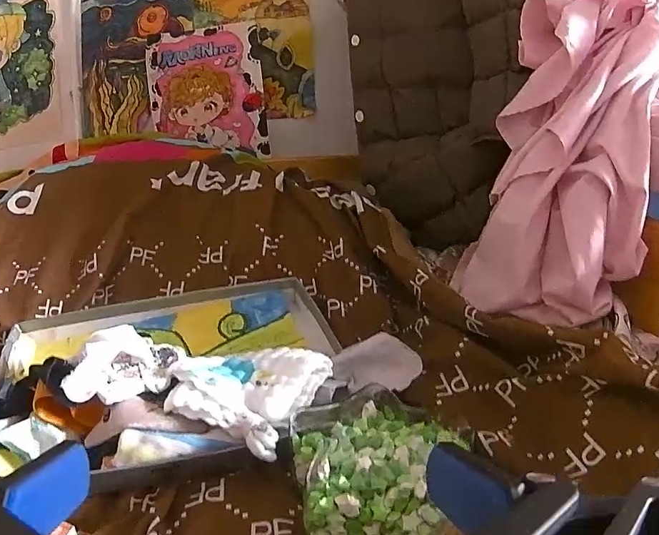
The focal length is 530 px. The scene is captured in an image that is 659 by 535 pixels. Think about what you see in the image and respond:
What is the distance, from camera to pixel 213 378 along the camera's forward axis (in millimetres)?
429

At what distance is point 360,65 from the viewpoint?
0.879m

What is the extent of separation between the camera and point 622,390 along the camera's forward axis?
0.332 meters

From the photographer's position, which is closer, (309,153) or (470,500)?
(470,500)

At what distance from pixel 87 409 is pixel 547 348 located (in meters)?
0.398

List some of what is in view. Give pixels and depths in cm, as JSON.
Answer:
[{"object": "grey shallow box", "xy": [180, 468], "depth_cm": 38.9}, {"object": "brown PF-patterned quilt", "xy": [609, 414], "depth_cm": 33.0}, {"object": "quilted olive jacket", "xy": [437, 58], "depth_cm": 76.0}]

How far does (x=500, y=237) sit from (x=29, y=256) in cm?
59.3

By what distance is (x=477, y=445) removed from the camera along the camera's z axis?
1.230ft

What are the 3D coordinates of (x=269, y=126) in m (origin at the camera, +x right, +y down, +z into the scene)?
(-0.128, -0.316, 1.149)

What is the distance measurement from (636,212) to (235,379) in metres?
0.400

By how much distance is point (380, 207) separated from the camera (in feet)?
2.773

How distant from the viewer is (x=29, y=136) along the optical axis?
3.446 ft

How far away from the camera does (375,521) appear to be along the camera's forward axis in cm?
31.3

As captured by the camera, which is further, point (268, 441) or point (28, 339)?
point (28, 339)

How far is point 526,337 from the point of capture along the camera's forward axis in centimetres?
42.8

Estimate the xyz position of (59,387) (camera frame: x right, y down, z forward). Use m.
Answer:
(-0.220, 0.097, 0.385)

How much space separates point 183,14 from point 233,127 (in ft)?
0.942

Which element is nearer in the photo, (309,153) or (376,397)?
(376,397)
